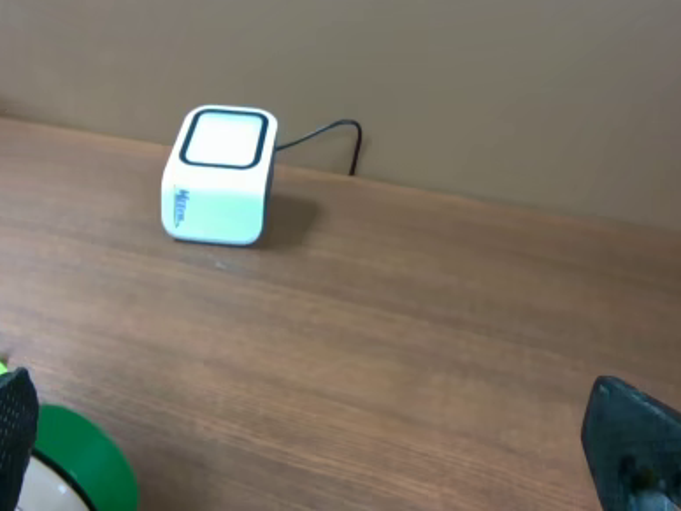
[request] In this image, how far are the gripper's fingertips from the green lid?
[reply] 17.7 cm.
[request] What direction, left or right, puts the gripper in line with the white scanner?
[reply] Left.
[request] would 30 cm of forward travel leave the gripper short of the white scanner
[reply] Yes.
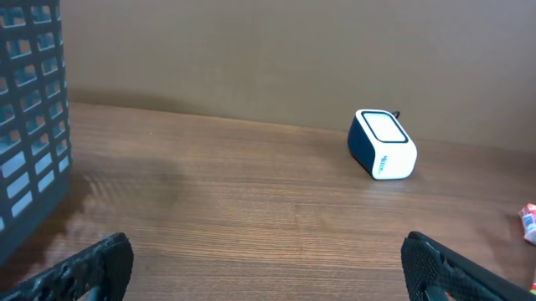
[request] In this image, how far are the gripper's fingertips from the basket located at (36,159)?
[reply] 28.6 cm.
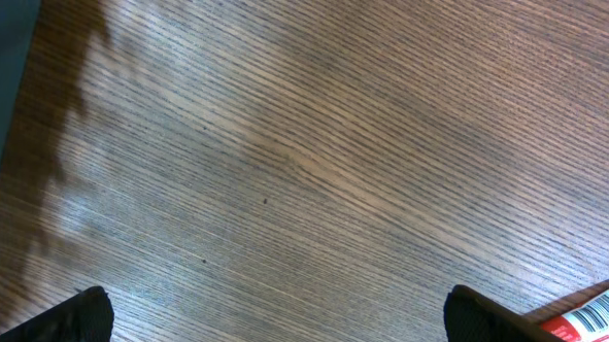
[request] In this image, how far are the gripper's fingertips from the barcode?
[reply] 16.3 cm.
